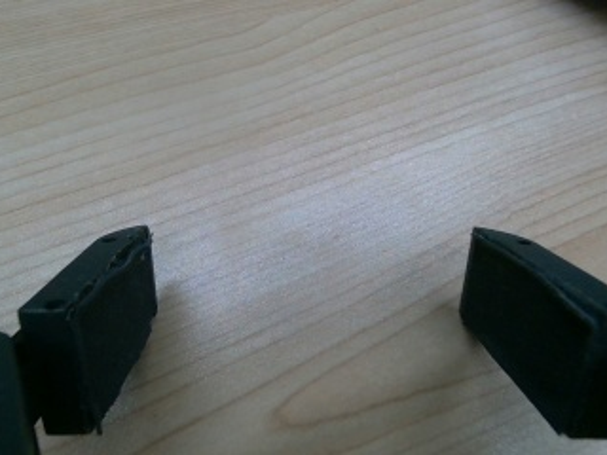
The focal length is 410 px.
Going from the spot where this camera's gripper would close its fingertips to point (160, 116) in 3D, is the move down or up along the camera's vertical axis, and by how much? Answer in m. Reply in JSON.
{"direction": "up", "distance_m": 0.044}

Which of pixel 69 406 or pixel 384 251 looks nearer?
pixel 69 406

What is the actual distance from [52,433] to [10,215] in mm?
75

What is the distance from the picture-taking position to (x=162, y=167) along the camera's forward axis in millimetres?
123

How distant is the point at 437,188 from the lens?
0.13 meters

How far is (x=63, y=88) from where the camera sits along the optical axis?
136 mm

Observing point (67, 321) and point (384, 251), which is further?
point (384, 251)

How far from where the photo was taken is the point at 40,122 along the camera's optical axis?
128mm

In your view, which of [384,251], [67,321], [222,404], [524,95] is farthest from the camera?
[524,95]

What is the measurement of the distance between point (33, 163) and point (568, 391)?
0.14m

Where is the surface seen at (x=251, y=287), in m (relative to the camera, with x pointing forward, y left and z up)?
(0.107, 0.014, -0.016)

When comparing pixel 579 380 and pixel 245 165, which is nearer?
pixel 579 380

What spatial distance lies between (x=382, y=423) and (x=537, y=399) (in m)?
0.03

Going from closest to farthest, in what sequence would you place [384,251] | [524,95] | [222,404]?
[222,404]
[384,251]
[524,95]

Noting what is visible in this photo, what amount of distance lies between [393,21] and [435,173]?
2.86 inches

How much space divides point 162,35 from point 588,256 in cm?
15.8

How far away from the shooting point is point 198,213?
0.382 feet

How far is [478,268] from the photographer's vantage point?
8.8 cm

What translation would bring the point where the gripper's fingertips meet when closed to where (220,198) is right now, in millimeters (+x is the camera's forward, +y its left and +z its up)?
(5, 24, 16)

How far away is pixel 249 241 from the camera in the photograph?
113 mm

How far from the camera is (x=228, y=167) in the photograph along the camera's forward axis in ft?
0.41

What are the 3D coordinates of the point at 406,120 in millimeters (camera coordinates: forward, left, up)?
(138, -33, 35)

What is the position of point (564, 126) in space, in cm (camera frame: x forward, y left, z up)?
(14.2, -8.5, 3.3)

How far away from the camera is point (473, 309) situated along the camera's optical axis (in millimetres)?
98

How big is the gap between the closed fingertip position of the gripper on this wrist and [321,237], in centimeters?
0.7

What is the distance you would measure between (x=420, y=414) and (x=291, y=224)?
5.7cm

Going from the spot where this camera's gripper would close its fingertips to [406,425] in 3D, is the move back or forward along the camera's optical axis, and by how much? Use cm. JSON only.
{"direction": "back", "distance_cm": 2.0}
